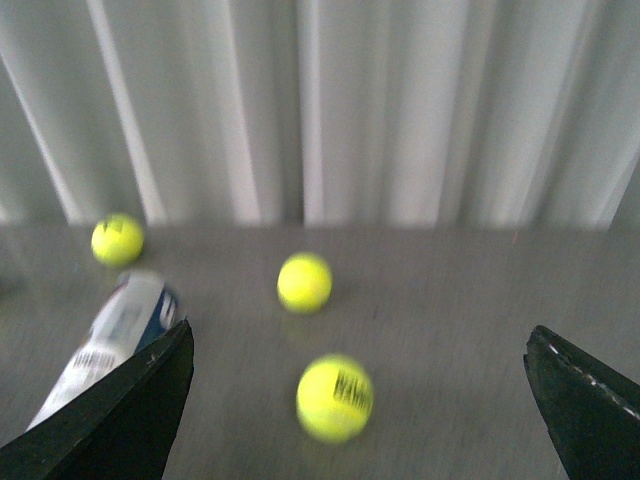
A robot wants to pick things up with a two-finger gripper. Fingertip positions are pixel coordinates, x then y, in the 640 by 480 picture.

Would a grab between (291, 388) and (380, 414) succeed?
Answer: Yes

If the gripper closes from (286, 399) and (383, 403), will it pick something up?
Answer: Yes

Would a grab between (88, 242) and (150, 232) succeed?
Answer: Yes

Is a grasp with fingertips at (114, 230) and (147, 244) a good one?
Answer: Yes

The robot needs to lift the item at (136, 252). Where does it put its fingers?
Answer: [[89, 254], [148, 230]]

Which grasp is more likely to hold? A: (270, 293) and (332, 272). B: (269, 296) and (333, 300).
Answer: A

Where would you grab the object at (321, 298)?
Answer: [[273, 295], [336, 277]]

